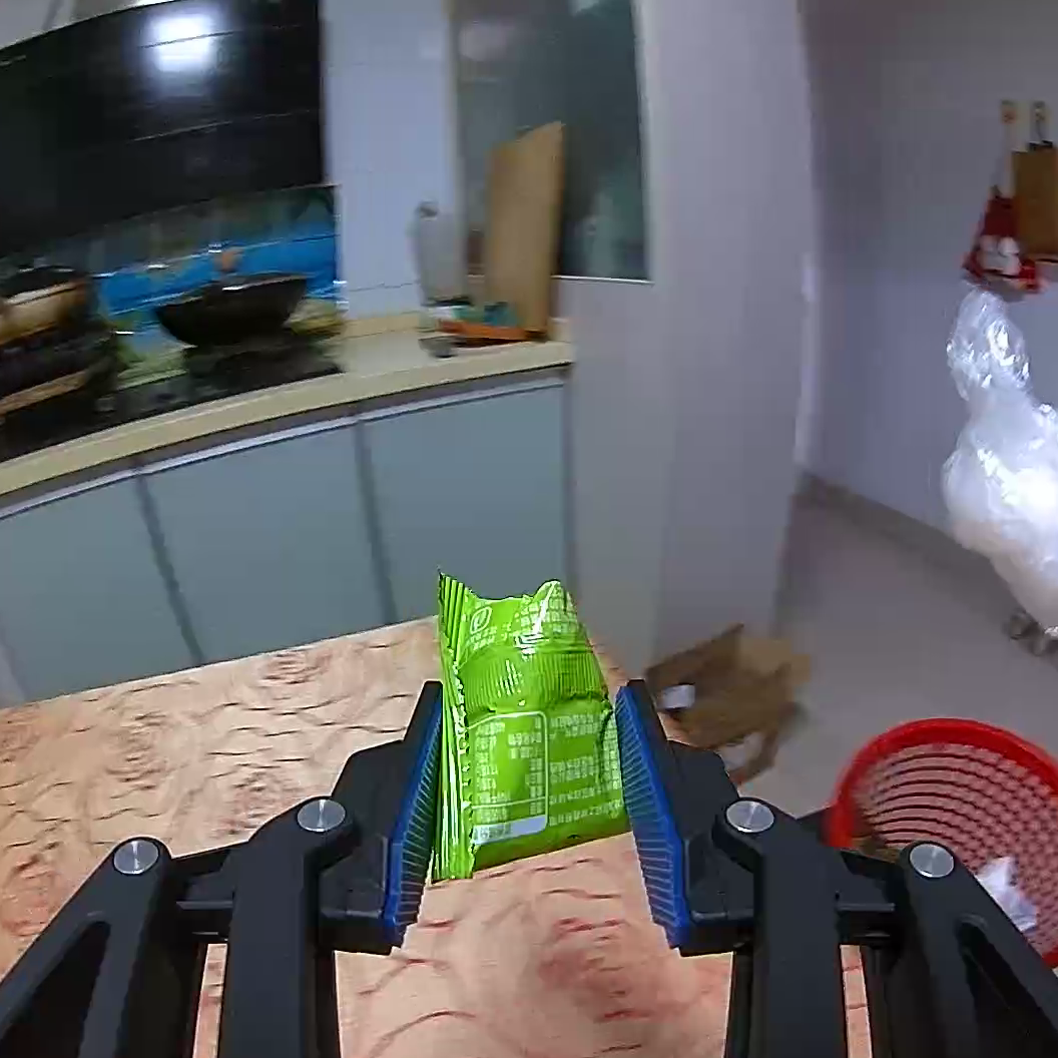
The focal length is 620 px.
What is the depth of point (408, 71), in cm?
114.4
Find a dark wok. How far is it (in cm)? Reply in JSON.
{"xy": [231, 304], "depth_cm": 88.3}
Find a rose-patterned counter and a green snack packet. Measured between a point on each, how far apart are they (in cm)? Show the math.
Rose-patterned counter: at (59, 808), depth ≈ 29.7 cm
Green snack packet: at (525, 722), depth ≈ 10.1 cm
Difference across the image ≈ 34.2 cm
Depth difference = 29.7 − 10.1 = 19.6 cm
Distance = √(difference across the image² + depth difference²) = √(34.2² + 19.6²) = 39.4 cm
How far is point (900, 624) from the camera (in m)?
1.518
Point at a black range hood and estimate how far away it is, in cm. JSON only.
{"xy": [144, 111], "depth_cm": 84.9}
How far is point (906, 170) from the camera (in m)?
1.454
